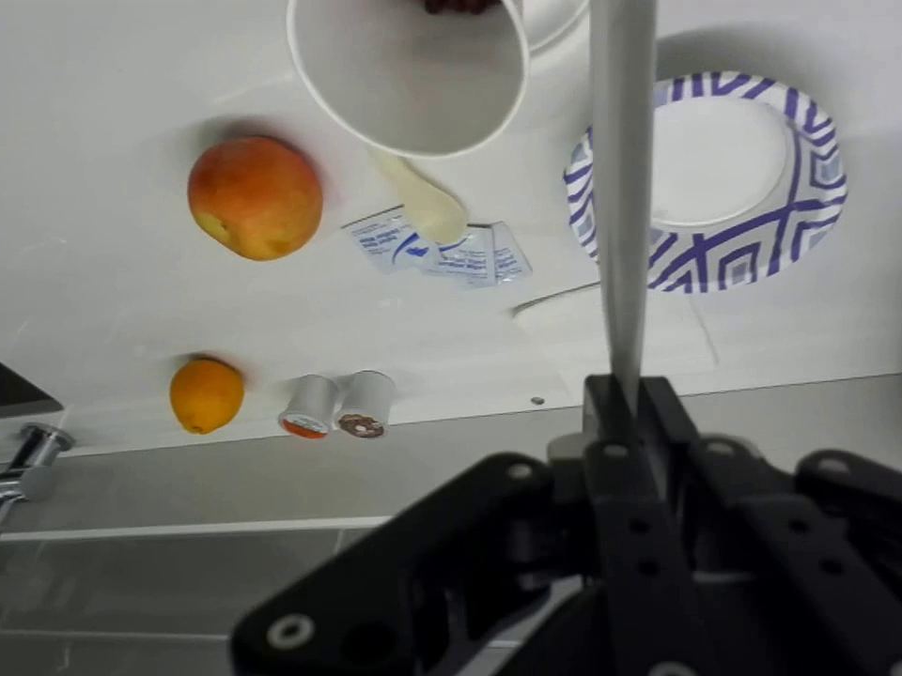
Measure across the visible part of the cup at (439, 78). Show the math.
Real size ≈ 8.5 cm
Edge pixels: (305, 78), (526, 78)
Size in the image = 526 − 305 = 221 px
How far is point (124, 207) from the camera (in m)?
0.50
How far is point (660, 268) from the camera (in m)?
0.44
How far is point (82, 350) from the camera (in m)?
0.66
